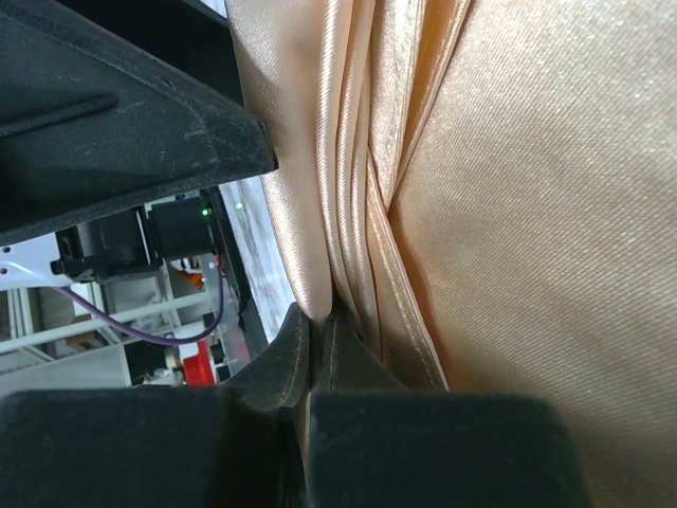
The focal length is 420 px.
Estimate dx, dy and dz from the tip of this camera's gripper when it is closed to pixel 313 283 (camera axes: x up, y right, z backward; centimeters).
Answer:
(1.2, -0.2, 2.7)

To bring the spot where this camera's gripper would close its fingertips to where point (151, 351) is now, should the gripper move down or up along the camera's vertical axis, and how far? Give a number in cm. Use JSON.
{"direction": "down", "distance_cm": 51.5}

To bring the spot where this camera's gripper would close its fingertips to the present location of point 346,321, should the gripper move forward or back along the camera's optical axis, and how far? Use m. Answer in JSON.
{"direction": "back", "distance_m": 0.028}

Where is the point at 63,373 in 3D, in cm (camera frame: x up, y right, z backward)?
(-61.1, -145.1, -214.7)

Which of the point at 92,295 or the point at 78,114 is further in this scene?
the point at 92,295

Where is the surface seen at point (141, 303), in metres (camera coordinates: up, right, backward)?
(-0.250, -1.066, -2.199)

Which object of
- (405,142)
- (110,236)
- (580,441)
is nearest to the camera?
(580,441)

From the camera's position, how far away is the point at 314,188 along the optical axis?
4.43 inches

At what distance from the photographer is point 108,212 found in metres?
0.101

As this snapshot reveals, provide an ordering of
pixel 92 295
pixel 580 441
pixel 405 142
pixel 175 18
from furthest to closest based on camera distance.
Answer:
pixel 92 295, pixel 175 18, pixel 405 142, pixel 580 441

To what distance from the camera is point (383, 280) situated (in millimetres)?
120

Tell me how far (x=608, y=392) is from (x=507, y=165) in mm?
41

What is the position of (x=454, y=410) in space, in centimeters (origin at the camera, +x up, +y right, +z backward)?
(-1.2, 0.9, -3.2)

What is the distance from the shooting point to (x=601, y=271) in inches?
2.45

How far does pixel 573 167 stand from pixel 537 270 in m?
0.019

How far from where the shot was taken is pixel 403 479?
1.16 inches

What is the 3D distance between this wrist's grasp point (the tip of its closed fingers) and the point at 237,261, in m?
0.273

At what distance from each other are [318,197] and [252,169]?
0.076ft

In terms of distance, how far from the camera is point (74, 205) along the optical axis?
10.0cm

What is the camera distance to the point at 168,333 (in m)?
2.336

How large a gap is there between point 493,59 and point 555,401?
0.205 ft

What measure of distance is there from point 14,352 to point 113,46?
2451 mm

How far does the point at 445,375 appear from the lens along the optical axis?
10.7 centimetres

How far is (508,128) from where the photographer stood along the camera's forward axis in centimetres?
7.2

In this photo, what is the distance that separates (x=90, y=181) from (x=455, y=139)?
86mm

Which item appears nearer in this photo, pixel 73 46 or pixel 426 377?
pixel 73 46
